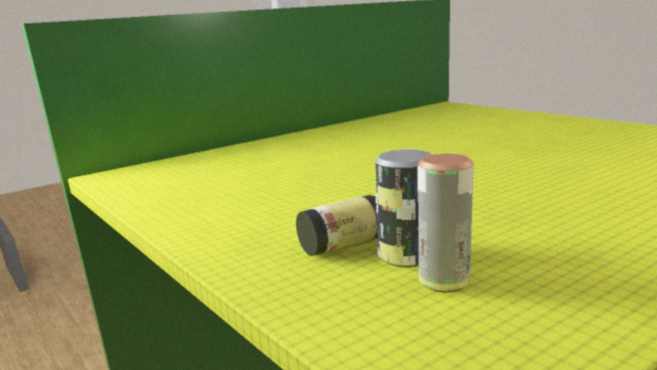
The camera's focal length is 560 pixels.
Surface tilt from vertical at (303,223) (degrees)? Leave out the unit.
0
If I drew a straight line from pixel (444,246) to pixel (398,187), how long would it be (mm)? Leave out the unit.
87
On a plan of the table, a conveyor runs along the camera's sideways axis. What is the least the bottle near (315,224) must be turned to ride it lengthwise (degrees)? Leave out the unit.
30
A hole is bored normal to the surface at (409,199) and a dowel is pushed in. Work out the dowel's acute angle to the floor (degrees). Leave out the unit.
0
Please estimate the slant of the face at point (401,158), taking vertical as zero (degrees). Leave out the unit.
89
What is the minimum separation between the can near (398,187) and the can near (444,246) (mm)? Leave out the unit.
18
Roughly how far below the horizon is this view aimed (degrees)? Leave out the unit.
17
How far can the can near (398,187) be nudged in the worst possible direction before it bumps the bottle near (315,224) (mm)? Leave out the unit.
17
